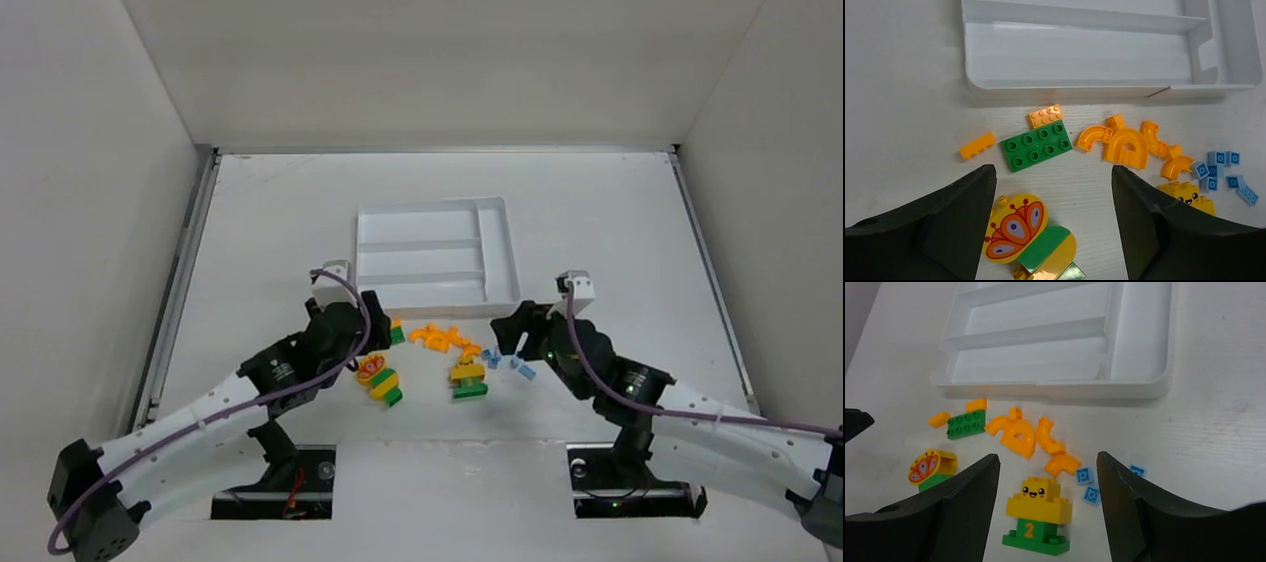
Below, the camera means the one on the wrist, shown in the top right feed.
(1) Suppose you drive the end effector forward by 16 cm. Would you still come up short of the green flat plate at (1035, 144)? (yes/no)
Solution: No.
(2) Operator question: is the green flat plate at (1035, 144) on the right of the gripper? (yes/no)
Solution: No.
